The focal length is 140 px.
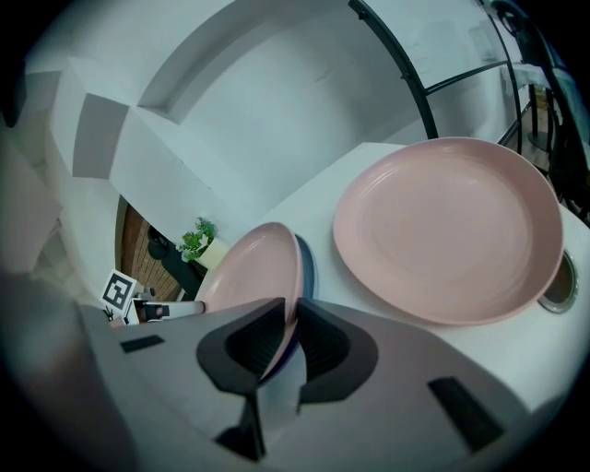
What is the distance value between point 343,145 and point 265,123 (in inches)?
13.97

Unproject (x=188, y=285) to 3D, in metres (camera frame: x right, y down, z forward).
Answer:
(-0.683, 0.345, 0.750)

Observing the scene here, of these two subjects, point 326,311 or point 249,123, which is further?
point 249,123

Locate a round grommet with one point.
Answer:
(558, 282)

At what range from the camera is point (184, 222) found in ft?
1.702

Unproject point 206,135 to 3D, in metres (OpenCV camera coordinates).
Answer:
(-0.391, -0.432, 0.490)

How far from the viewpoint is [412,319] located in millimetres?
83

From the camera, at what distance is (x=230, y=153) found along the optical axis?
547 millimetres

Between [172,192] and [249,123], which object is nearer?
[172,192]

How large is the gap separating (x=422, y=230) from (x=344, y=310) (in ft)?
0.413

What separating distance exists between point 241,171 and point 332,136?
437mm

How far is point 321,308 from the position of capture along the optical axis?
0.086 m

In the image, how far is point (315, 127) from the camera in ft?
1.673

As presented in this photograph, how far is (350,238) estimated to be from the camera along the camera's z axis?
0.160m

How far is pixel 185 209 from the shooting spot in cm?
48.6

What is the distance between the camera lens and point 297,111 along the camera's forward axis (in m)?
0.469

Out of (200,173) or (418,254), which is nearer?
(418,254)

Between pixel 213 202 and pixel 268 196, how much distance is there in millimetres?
273
